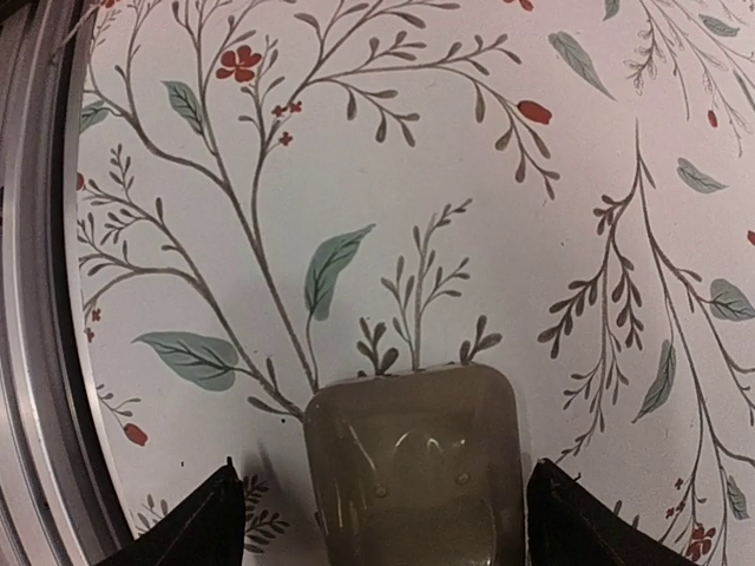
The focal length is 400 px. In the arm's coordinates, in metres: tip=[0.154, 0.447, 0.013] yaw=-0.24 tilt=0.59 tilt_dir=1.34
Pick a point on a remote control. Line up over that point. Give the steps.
Remote control: pixel (413, 426)
Where the gripper would land: (384, 486)
Offset right in the image: about 0.006 m
Offset up in the image: about 0.020 m
Image right, in the arm's axes = (cos(yaw), sin(yaw)) = (cos(-0.24), sin(-0.24)) = (0.971, -0.238)
Image up, in the arm's axes = (-sin(yaw), cos(yaw)) = (0.238, 0.971)
Move = offset right * image right + offset up * image up = 0.006 * (0.971, -0.238) + 0.020 * (0.238, 0.971) = (0.011, 0.018) m
New position = tip + move = (0.154, 0.447) + (0.011, 0.018) = (0.165, 0.465) m
Length of the move = sqrt(0.011^2 + 0.018^2) = 0.021 m
Lined up before moving (within 0.02 m)? 0.021 >= 0.02, so no
